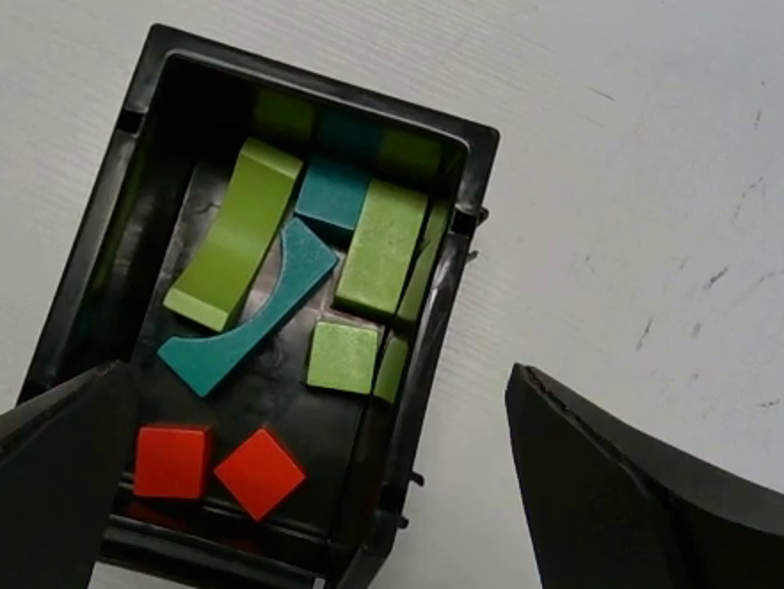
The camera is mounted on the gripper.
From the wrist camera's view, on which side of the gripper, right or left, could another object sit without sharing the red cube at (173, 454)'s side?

Right.

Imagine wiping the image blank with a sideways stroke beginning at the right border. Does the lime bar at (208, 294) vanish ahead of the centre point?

No.

